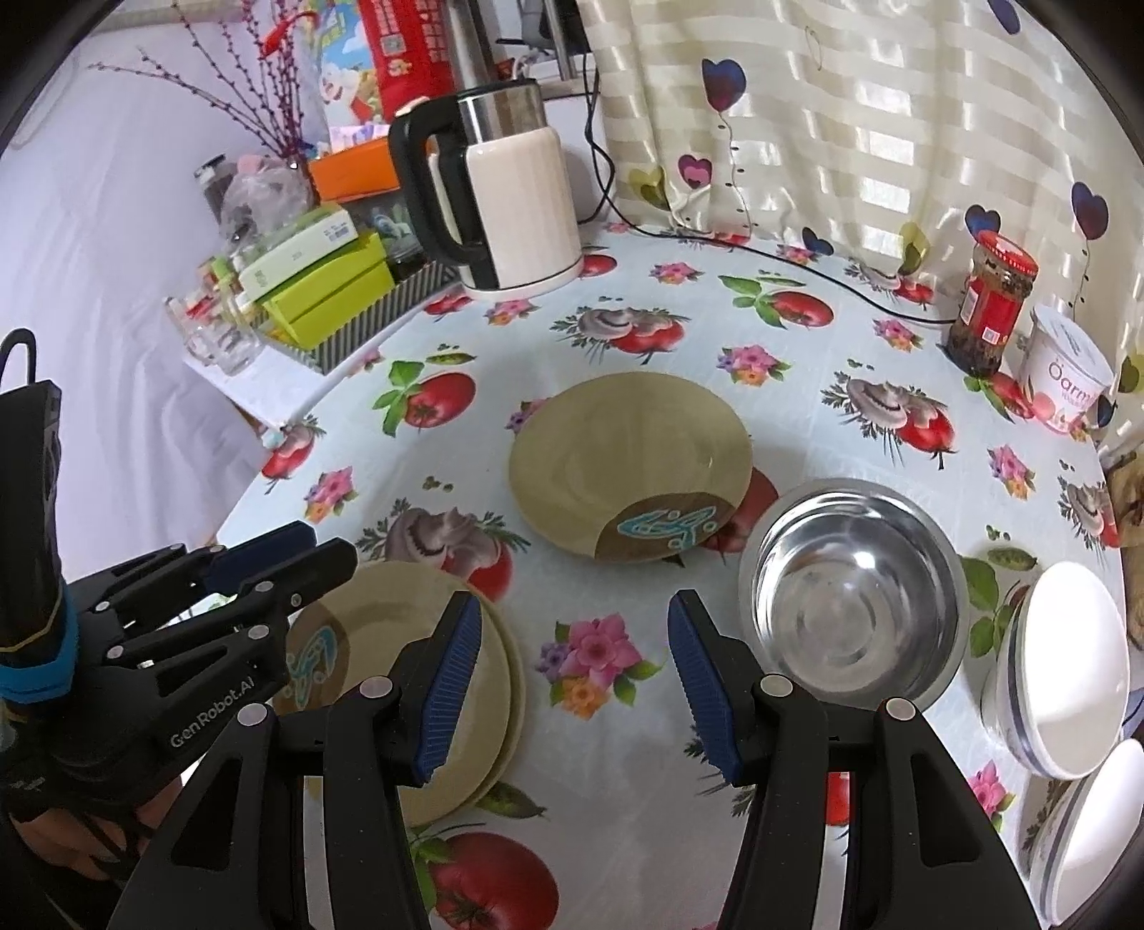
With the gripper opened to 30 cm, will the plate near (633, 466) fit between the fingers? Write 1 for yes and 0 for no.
1
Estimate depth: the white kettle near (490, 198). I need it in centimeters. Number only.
35.1
